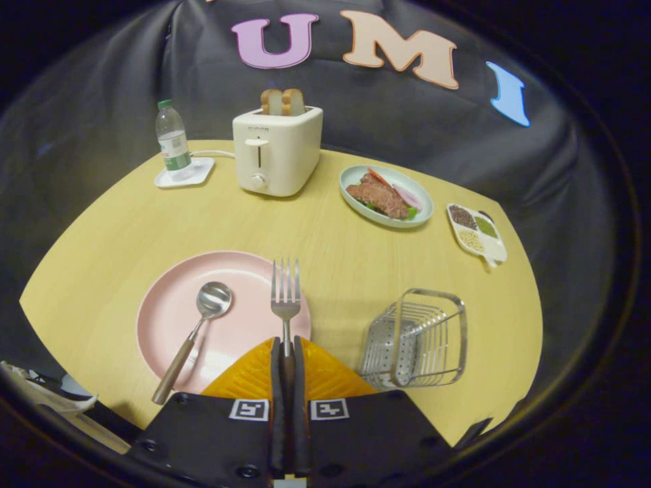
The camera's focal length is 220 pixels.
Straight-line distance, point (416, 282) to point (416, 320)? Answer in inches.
2.9 in
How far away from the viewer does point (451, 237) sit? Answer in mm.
397 mm
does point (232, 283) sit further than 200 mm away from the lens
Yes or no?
Yes
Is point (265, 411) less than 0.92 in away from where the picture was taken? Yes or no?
No
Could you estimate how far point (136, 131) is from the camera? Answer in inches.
20.7 in
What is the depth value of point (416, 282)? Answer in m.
0.314 m
